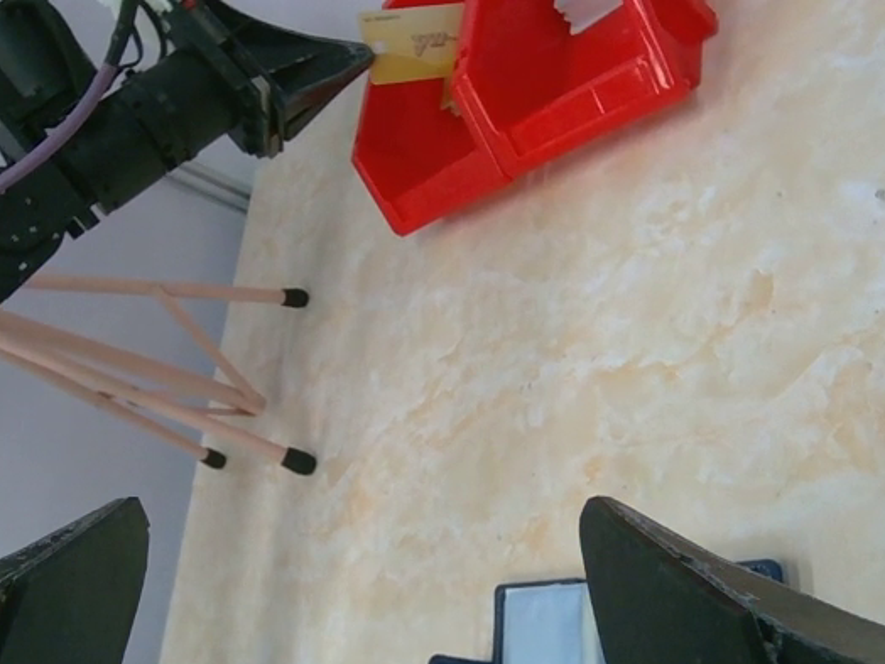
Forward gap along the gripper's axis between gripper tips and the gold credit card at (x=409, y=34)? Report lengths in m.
0.436 meters.

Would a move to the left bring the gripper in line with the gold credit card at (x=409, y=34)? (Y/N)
N.

